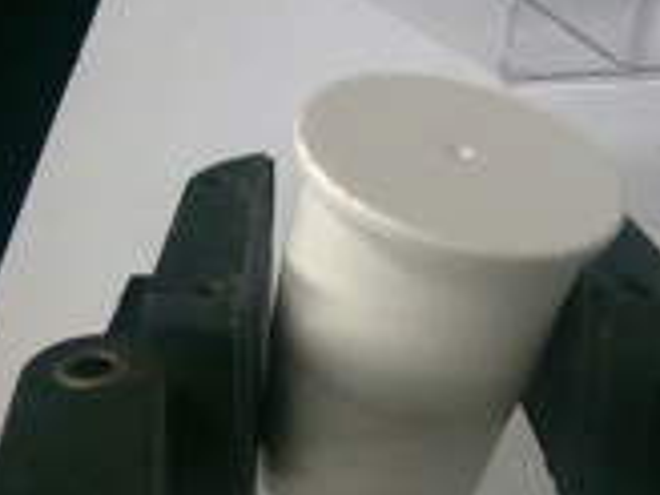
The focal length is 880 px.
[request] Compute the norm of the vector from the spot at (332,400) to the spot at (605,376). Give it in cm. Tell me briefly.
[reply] They're about 2.5 centimetres apart.
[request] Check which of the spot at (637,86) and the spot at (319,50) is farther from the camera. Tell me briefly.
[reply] The spot at (319,50) sits farther back.
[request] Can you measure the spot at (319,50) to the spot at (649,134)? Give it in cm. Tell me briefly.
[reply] About 14.5 centimetres, straight-line.
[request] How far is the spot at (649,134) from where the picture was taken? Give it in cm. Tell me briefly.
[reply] It's about 19.9 centimetres away.
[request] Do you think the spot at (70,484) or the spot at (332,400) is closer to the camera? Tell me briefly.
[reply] The spot at (70,484), I think.
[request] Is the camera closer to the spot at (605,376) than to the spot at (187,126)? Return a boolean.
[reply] true
